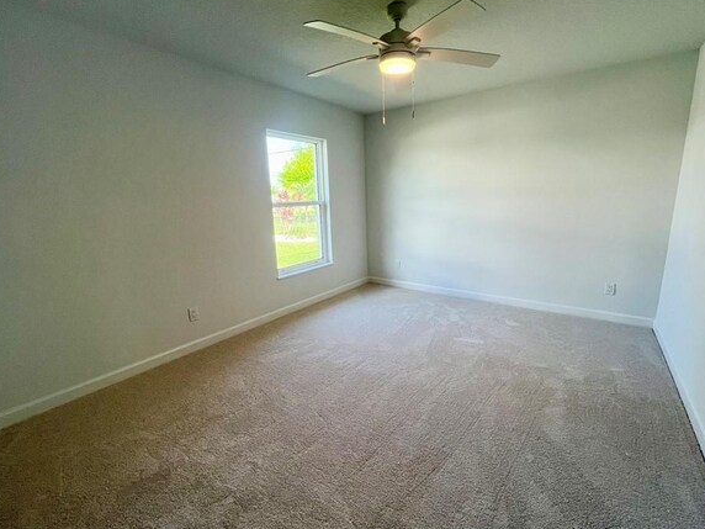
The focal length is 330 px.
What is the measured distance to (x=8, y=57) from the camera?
6.26ft

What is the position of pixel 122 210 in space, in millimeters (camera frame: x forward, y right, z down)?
(2433, -1618, -387)

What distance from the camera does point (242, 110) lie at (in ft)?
10.1

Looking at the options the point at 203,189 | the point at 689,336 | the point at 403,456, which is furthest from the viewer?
the point at 203,189

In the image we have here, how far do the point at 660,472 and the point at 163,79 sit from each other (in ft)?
12.7

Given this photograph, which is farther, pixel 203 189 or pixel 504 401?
pixel 203 189

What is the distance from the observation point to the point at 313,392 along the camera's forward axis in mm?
2303

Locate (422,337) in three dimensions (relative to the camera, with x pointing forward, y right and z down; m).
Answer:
(3.07, 0.65, 0.67)

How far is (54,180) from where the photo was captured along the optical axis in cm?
213

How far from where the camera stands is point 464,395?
219cm

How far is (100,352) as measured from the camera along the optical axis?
2.43 m

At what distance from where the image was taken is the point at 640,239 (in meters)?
2.99

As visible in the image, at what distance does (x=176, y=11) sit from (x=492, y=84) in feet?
9.39

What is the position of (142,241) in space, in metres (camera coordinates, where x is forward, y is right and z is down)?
(2.56, -1.56, -0.18)

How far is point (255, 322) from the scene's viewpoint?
11.4 ft

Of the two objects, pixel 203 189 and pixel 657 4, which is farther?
pixel 203 189

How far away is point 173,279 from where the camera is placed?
277 cm

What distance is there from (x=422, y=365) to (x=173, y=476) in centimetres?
169

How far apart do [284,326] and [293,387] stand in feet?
3.80

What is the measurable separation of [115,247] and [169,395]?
110 cm

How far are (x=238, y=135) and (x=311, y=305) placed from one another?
2.02 meters

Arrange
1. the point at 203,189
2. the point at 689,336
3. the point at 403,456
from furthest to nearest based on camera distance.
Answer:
the point at 203,189 → the point at 689,336 → the point at 403,456
